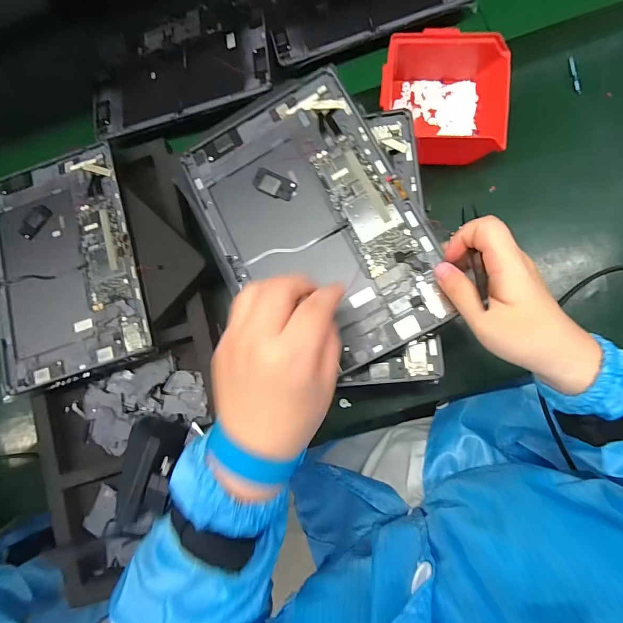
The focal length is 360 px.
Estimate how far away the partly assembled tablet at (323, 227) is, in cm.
32.0
